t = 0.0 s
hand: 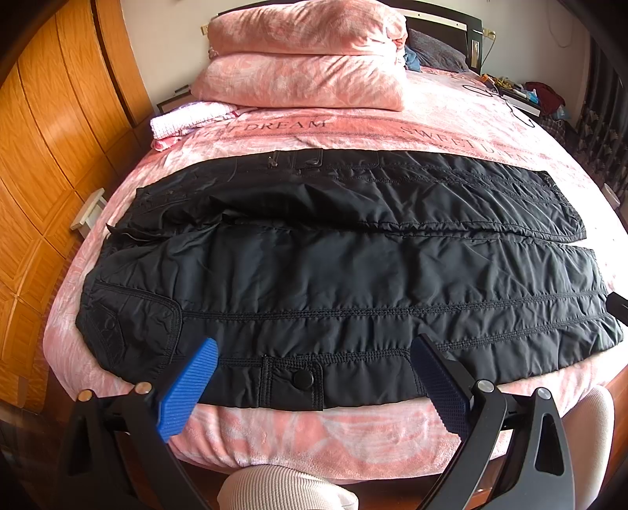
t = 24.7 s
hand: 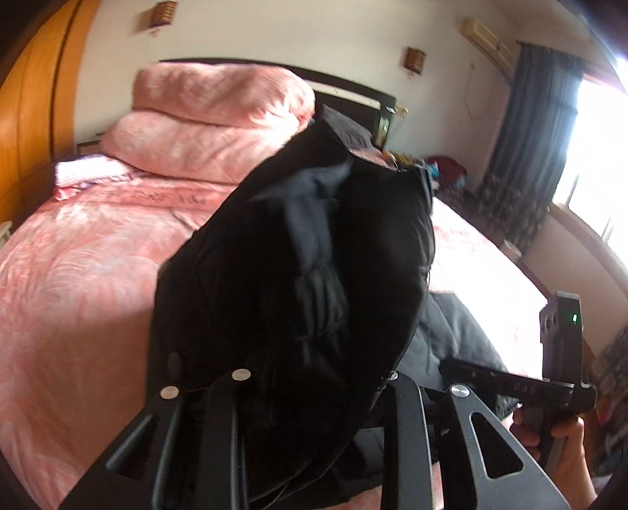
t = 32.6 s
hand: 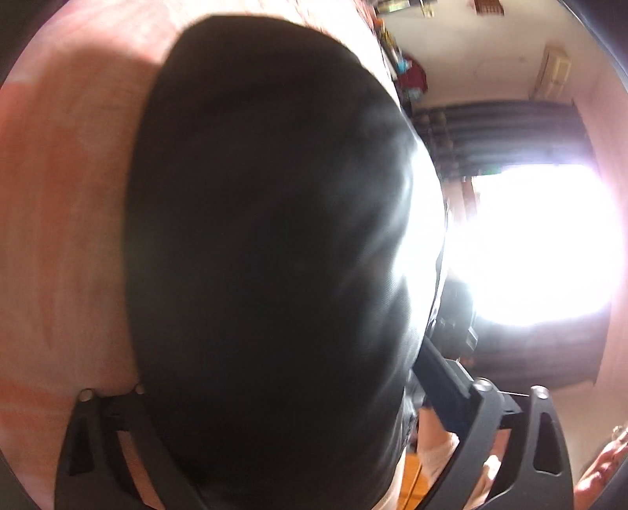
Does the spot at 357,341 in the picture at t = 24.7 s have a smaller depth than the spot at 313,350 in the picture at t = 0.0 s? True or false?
true

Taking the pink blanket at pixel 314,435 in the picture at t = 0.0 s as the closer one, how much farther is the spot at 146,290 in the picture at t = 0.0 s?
3.1in

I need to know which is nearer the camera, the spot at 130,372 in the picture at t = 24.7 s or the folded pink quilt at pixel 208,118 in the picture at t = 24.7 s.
the spot at 130,372 in the picture at t = 24.7 s

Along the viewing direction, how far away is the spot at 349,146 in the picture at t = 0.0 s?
16.3in

